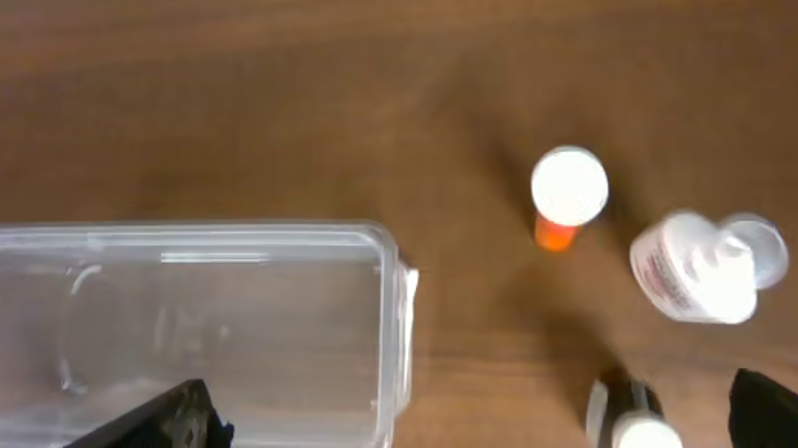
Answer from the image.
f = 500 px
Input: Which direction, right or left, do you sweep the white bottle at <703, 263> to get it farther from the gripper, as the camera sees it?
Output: right
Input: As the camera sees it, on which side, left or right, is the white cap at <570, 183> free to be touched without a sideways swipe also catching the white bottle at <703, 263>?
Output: left
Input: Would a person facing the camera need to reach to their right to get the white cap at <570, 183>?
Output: no
